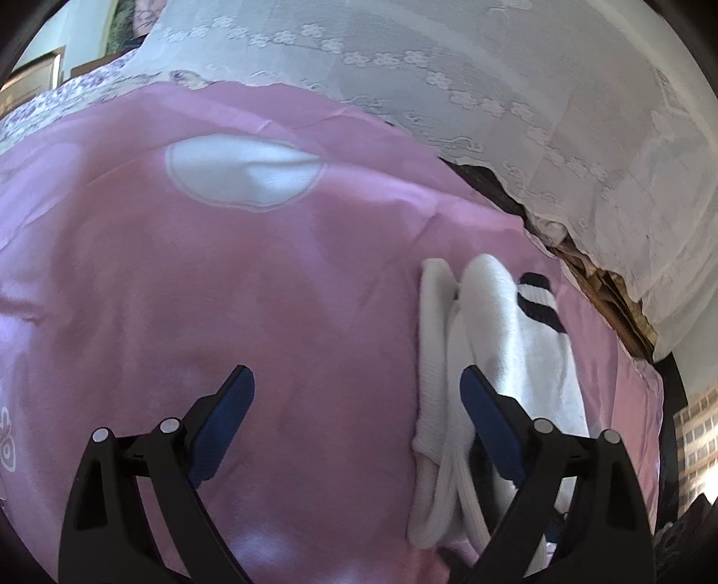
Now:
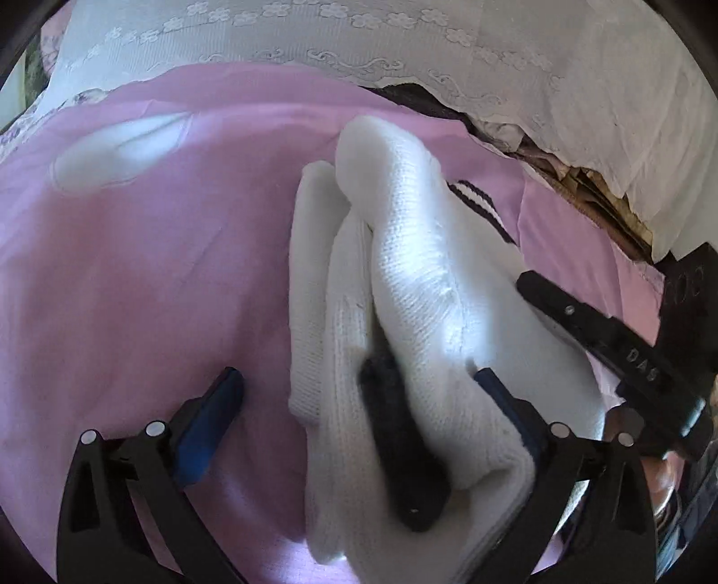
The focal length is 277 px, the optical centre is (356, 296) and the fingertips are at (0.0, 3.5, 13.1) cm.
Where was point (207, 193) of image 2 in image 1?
[345, 252]
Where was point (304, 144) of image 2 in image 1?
[413, 224]
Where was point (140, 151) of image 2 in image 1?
[272, 181]
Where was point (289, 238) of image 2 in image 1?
[417, 321]
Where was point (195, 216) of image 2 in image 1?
[336, 272]
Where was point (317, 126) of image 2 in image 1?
[422, 207]
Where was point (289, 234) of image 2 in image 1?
[416, 317]
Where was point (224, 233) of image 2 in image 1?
[366, 295]
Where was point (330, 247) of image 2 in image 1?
[445, 337]
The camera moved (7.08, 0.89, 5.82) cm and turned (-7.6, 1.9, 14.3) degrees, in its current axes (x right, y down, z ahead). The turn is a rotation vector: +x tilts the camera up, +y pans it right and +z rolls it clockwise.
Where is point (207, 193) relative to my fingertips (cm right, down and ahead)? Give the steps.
In image 1: (345, 252)
Lens distortion: too large to triangulate
Depth ~ 15.1 cm
Right of the camera ~ -9.6 cm
Down from the camera ~ -6.6 cm
From the fingertips = (right, down, depth) - fingertips = (-9.6, -6.6, 15.1) - (0.0, 3.5, 13.1) = (-9.6, -10.1, 2.0) cm
Between the fingers? no
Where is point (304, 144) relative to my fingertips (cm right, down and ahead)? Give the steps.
In image 1: (413, 224)
Lens distortion: too large to triangulate
Depth ~ 21.5 cm
Right of the camera ~ -4.6 cm
Down from the camera ~ -13.4 cm
From the fingertips = (right, down, depth) - fingertips = (-4.6, -13.4, 21.5) - (0.0, 3.5, 13.1) = (-4.6, -16.9, 8.4) cm
Between the fingers? no
